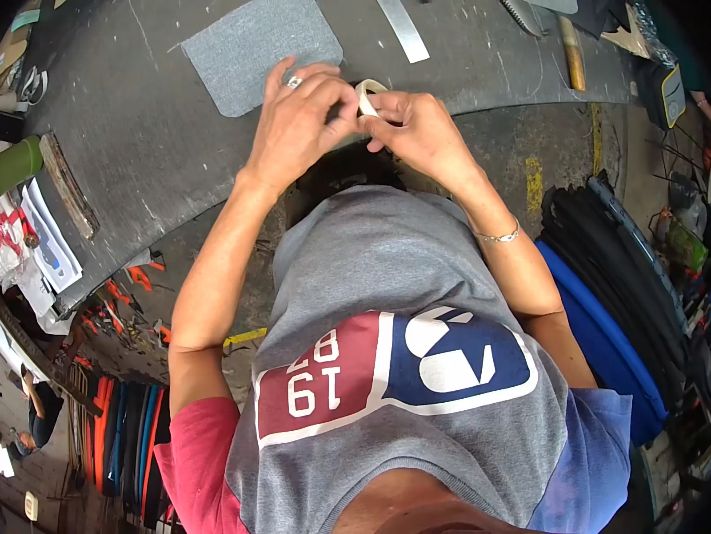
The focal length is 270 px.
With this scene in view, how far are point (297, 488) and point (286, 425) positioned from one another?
0.050 meters

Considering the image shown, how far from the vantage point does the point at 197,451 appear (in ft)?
0.570

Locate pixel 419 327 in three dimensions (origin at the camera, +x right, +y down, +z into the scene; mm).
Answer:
(50, 47, 206)

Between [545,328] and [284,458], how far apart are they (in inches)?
12.03

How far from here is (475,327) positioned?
0.199 meters

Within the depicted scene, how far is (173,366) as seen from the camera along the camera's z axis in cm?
25.3

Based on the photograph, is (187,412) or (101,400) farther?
(101,400)

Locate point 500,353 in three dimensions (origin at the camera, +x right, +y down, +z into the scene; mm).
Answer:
(111, 64, 180)

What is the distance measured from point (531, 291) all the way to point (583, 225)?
1.615m

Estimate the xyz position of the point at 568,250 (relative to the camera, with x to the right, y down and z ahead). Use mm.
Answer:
(1408, -124, 1397)

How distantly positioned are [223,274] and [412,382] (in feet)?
0.721

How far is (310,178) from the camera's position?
29.68 inches

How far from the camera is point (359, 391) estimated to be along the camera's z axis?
200 mm

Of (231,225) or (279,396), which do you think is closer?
(279,396)

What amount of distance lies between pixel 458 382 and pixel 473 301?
0.328ft

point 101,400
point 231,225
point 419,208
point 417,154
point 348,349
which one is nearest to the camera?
point 348,349

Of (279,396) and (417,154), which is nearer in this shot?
(279,396)

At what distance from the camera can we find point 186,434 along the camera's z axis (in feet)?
0.606

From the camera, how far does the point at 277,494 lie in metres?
0.134

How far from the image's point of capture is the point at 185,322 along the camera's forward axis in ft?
0.871

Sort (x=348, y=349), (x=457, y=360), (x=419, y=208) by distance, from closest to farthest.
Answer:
(x=457, y=360)
(x=348, y=349)
(x=419, y=208)

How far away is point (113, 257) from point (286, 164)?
1.503 feet

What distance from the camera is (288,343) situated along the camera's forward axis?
27.8 centimetres
